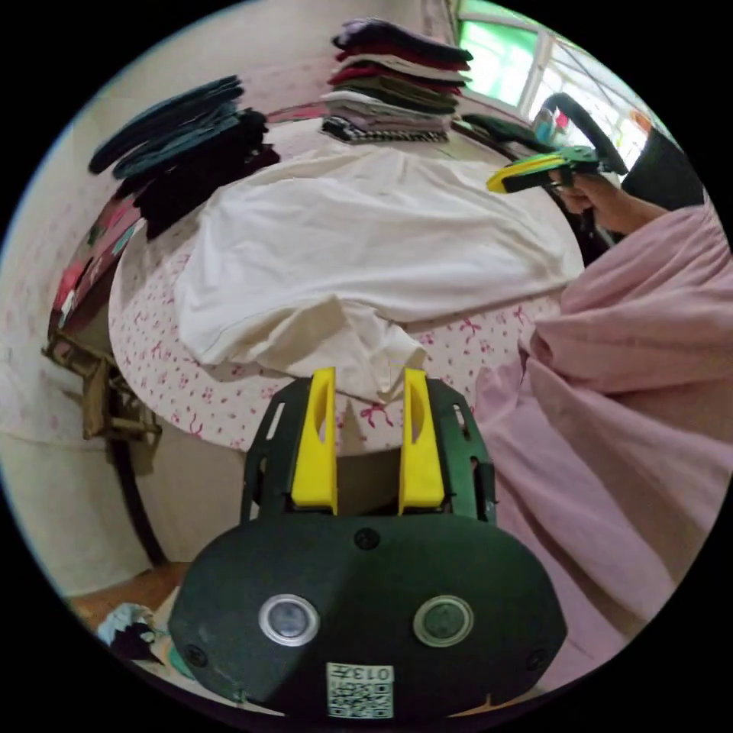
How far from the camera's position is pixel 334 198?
29.2 cm

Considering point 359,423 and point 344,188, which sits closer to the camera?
point 359,423

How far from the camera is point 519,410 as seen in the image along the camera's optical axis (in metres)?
0.20

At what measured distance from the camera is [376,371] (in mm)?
205

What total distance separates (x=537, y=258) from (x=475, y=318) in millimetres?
219

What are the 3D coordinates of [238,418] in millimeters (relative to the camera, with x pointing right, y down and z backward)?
(-137, 47, -197)

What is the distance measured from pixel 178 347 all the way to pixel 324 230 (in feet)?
0.86

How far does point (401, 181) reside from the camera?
0.32 m

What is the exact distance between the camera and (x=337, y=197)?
29.4 centimetres

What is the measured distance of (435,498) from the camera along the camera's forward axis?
6.0cm

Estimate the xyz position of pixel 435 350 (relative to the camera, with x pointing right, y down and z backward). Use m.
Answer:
(0.070, -0.025, -0.220)

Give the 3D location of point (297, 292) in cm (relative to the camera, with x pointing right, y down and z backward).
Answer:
(-8.6, -9.7, -23.7)

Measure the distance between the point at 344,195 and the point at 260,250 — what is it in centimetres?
17.8

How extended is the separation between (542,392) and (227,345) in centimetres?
34.7

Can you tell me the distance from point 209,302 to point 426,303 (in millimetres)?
281

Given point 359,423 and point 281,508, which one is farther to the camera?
point 359,423

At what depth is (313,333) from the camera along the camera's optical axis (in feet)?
0.67

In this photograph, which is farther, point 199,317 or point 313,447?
point 199,317

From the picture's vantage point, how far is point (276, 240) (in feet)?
0.86

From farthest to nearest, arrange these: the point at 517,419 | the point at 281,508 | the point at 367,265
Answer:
the point at 367,265
the point at 517,419
the point at 281,508

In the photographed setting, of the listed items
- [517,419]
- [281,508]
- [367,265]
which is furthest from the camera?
[367,265]

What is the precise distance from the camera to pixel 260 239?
26.4 centimetres

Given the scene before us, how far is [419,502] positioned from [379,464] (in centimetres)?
14.4
